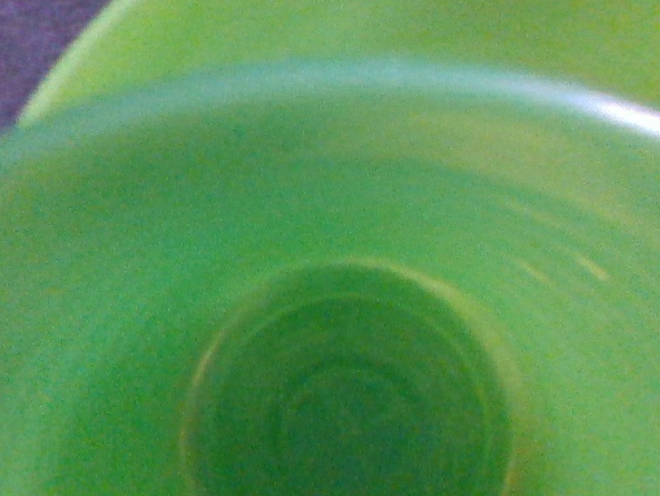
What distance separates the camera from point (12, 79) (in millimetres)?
126

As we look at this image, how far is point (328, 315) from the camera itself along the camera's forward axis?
126 mm

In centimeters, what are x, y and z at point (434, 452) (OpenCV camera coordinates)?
(1.7, 3.3, 12.7)

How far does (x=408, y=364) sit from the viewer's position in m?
0.127

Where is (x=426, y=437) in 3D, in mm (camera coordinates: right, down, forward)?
(16, 30, 127)

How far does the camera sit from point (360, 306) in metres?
0.126

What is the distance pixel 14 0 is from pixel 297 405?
3.11 inches

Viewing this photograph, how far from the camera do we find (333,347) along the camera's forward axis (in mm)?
127

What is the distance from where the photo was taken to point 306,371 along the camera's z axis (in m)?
0.126

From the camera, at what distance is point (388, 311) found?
0.415 ft

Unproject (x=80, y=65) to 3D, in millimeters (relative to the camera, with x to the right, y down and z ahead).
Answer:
(-24, -17, 76)

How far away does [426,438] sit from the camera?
5.01 inches

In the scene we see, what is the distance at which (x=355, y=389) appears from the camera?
0.416 feet
